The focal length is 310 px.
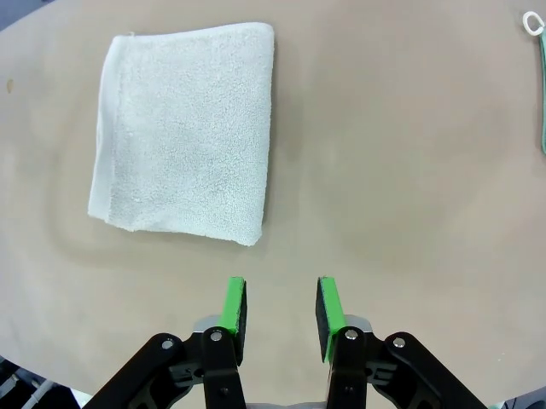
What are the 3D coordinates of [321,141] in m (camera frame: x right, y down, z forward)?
(0.042, -0.060, 0.269)

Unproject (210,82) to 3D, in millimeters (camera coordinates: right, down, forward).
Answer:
(-58, -116, 264)

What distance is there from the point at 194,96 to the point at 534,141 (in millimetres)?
359

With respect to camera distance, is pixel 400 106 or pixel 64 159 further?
pixel 64 159

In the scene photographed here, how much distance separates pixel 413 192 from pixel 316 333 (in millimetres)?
179

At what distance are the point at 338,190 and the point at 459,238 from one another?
139 mm

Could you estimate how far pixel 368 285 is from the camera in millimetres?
296

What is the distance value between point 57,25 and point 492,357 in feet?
2.302

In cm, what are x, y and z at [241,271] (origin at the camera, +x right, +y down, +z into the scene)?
(-3.2, 6.3, 30.5)

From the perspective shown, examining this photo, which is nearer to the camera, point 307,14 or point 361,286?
point 307,14

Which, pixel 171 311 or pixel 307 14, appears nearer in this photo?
pixel 307 14

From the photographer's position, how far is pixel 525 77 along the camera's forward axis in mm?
228

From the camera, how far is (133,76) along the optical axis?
0.268m

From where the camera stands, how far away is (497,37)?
0.223 meters

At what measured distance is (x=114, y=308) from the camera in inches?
13.20

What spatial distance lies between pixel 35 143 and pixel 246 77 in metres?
0.276

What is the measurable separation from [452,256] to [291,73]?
24.1 cm

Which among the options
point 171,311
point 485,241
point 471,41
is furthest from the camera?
point 171,311

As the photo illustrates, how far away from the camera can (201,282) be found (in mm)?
312

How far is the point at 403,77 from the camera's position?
247 mm

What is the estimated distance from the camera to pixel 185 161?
0.284 metres

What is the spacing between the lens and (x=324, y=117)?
0.864ft

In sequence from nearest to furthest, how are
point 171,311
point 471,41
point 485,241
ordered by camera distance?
point 471,41 → point 485,241 → point 171,311
